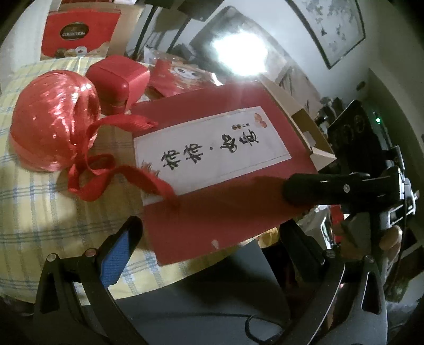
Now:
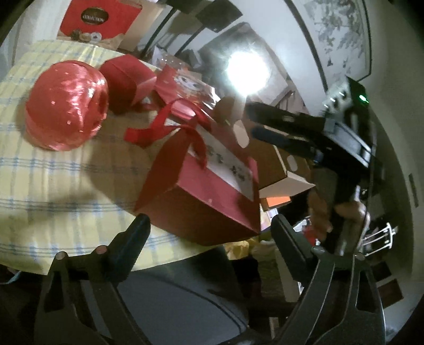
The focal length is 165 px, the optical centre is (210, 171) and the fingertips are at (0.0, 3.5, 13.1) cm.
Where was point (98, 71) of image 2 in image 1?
[83, 76]
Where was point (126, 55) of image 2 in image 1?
[112, 56]
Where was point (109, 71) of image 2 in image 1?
[96, 75]
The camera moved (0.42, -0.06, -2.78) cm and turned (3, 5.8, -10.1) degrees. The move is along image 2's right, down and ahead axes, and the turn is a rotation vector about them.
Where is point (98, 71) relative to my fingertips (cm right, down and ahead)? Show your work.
Same point in image 1: (83, 76)
Lens distortion: too large to triangulate
Depth by eye ≈ 11.6 cm
Right of the camera ≈ -11.6 cm
Down from the camera ≈ -10.3 cm
From the fingertips = (right, down, depth) − fingertips = (-11.6, -10.3, 11.6) − (0.0, 3.5, 13.1) = (-11.6, -13.8, -1.5) cm
Between the fingers? no
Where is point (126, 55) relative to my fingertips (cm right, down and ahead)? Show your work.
Same point in image 1: (112, 56)
Lens distortion: too large to triangulate
Depth by eye ≈ 18.9 cm
Right of the camera ≈ -13.5 cm
Down from the camera ≈ -18.5 cm
From the fingertips = (right, down, depth) − fingertips = (-13.5, -18.5, 18.9) − (0.0, 3.5, 13.1) = (-13.5, -22.0, 5.8) cm
Between the fingers? no
